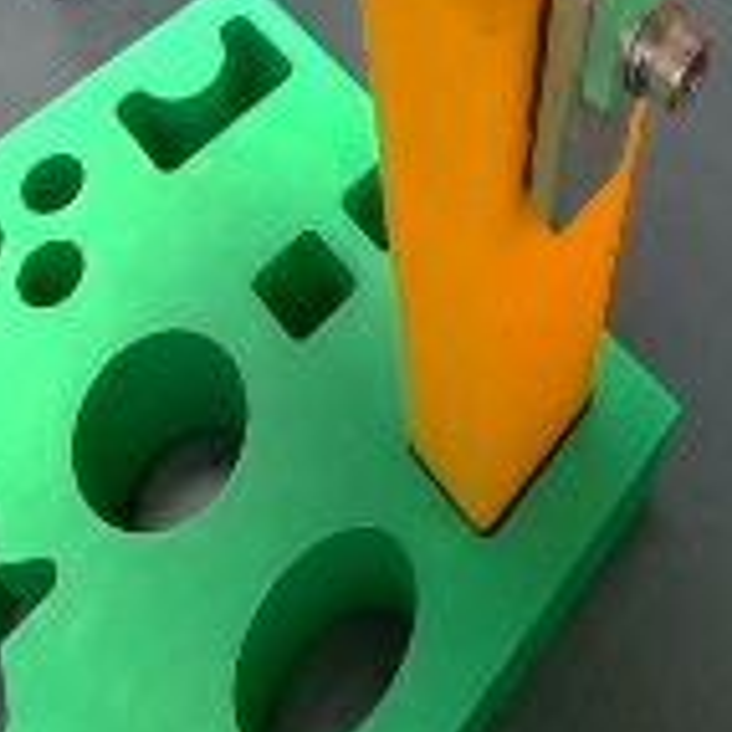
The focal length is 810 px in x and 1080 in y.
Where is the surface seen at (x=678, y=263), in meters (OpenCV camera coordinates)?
(0.132, -0.032, 0.328)

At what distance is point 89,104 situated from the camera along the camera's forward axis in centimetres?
31.1

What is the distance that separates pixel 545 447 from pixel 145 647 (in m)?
0.12

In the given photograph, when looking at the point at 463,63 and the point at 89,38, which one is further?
the point at 89,38

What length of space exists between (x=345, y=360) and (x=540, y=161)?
138mm

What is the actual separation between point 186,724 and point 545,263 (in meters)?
0.13

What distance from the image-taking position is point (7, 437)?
255mm

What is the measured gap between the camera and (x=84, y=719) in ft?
0.72

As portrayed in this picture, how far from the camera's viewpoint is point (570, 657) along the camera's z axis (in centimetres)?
26.7

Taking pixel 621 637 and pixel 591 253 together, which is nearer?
pixel 591 253

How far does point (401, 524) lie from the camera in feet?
0.78

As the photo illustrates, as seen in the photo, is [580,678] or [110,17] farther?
[110,17]

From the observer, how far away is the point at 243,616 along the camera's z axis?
0.748ft

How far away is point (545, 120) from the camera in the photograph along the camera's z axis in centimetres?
12.3

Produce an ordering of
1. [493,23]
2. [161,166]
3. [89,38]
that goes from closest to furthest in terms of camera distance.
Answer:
[493,23] → [161,166] → [89,38]

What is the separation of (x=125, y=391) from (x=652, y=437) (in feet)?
0.56

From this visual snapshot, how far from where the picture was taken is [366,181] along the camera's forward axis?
11.59 inches

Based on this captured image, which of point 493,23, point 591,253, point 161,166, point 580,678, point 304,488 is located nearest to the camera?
point 493,23

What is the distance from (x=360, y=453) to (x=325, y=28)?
0.697ft

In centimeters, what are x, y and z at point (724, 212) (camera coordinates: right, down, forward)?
(15.8, -5.0, 33.7)

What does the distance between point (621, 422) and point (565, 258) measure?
91mm

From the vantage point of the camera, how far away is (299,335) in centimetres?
31.0

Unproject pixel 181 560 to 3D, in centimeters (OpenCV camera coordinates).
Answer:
(-5.1, 4.0, 23.6)
